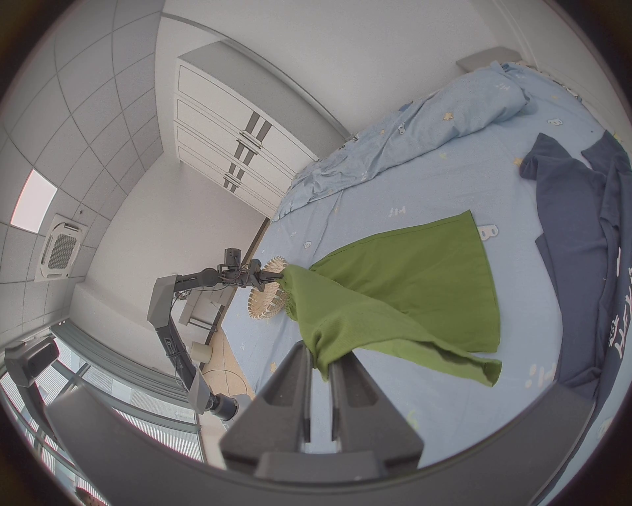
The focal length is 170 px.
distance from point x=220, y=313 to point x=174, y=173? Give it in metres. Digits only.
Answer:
3.18
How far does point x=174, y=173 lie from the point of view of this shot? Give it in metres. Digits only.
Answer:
2.78
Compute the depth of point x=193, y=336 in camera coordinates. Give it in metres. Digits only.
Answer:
2.93
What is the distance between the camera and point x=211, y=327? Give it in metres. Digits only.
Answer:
3.18
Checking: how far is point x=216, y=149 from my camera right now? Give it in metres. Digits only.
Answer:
1.54
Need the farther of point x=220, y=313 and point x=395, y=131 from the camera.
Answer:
point x=220, y=313
